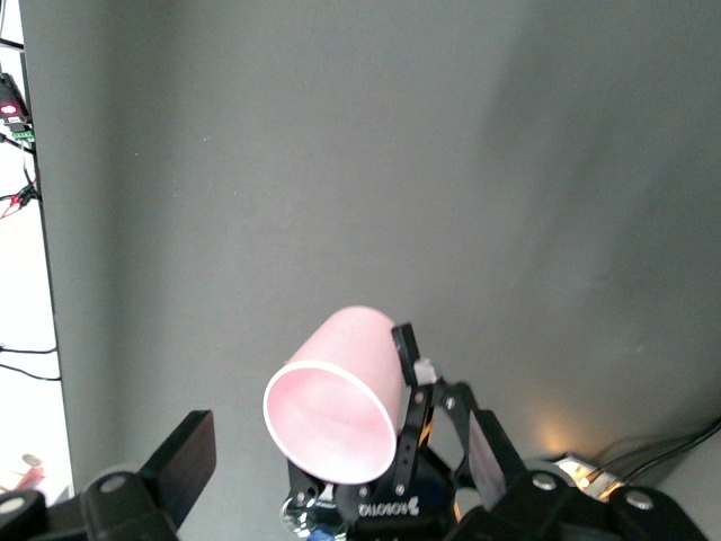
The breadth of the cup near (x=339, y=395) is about 7.2 cm.
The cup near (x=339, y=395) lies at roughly 26.8 cm from the camera.
